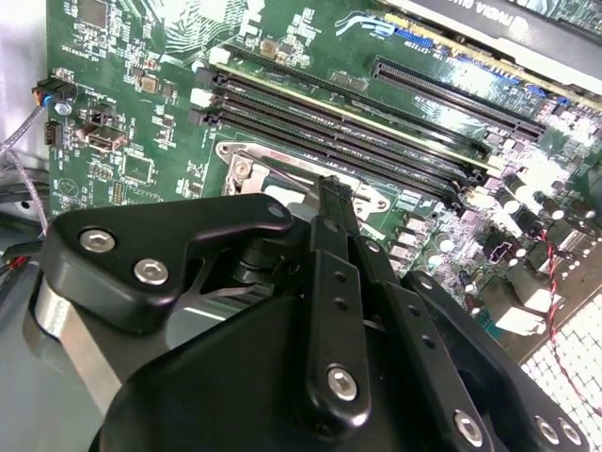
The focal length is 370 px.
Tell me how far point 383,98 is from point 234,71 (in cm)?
7.6

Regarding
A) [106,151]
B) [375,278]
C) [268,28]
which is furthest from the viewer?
[106,151]

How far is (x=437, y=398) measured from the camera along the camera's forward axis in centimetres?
6.9

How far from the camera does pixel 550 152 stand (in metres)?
0.194

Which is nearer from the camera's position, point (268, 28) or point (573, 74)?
point (573, 74)

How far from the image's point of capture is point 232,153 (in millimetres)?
204

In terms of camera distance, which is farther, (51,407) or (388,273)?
(51,407)

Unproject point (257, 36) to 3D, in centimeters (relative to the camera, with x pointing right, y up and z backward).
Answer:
(-2.0, 8.7, -17.4)

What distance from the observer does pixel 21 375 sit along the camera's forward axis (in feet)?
0.628

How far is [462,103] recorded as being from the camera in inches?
6.91

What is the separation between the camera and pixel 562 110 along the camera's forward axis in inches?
7.19

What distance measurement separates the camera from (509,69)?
0.362 feet

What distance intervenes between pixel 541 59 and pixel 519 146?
3.75 inches

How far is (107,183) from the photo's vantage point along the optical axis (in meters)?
0.221

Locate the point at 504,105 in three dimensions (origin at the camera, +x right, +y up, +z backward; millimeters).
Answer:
(102, 58, -183)

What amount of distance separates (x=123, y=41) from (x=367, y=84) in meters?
0.120

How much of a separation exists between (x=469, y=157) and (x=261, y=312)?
0.143 m

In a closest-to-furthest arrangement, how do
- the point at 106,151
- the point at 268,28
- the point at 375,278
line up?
the point at 375,278 < the point at 268,28 < the point at 106,151

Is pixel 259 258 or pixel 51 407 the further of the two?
pixel 51 407

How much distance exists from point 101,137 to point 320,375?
179 mm

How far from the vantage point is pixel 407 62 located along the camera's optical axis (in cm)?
17.5

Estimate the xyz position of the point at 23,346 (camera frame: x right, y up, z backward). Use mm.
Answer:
(-153, -68, -204)

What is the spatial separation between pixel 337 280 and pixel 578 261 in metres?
0.190
